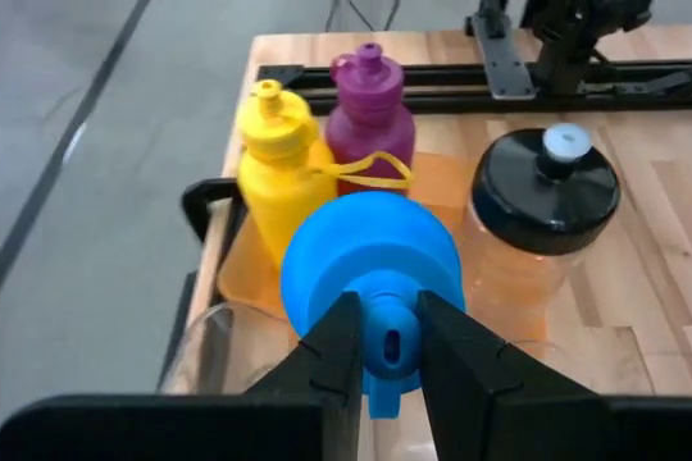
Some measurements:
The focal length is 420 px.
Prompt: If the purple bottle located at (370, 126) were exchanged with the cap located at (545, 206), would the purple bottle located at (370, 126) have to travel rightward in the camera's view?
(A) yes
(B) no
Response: (A)

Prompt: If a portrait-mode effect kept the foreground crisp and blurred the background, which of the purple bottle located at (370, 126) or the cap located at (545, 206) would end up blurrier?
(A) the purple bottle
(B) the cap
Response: (A)

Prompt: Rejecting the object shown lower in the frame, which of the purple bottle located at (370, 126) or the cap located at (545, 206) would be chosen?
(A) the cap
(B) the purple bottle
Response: (B)

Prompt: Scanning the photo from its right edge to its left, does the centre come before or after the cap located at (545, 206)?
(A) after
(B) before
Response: (A)

